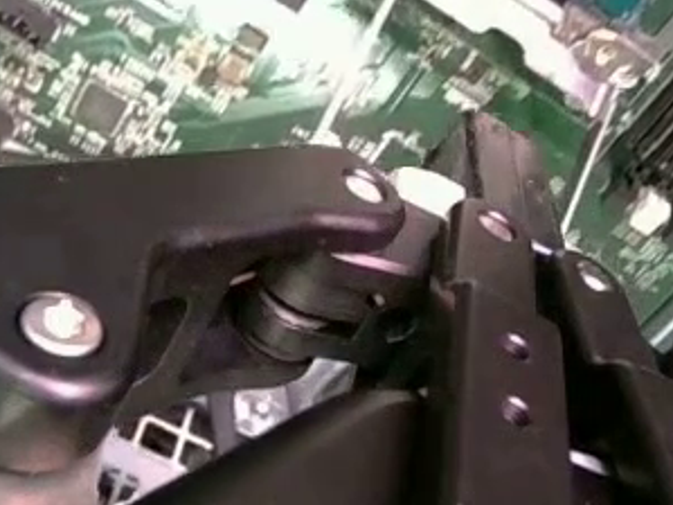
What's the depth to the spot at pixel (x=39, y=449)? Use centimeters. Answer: Around 7.3 cm
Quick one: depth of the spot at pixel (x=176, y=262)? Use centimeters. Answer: Around 9.3 cm
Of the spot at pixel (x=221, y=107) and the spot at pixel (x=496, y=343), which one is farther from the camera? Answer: The spot at pixel (x=221, y=107)
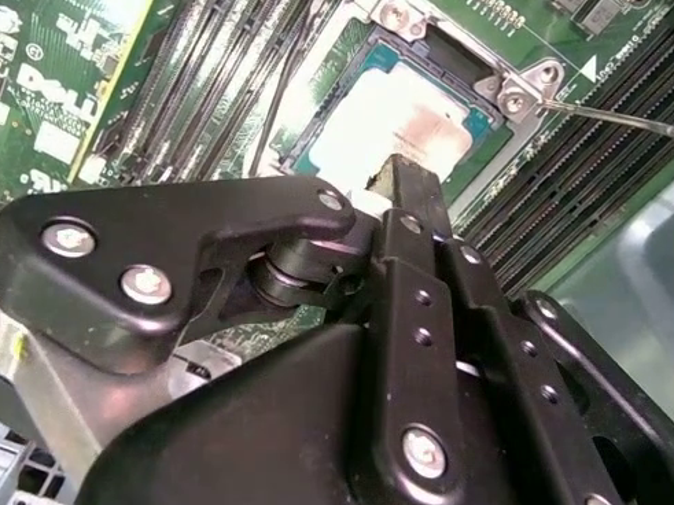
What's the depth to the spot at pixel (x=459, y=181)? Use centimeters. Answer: Around 19.0 cm
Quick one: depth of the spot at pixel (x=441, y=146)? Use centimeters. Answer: Around 17.6 cm
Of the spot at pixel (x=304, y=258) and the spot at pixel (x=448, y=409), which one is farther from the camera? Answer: The spot at pixel (x=304, y=258)
